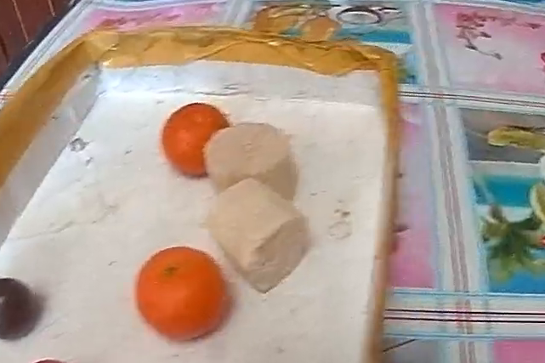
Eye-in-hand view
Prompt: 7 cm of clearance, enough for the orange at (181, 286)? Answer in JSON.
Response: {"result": true}

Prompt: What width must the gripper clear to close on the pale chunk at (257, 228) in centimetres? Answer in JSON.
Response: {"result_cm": 4.1}

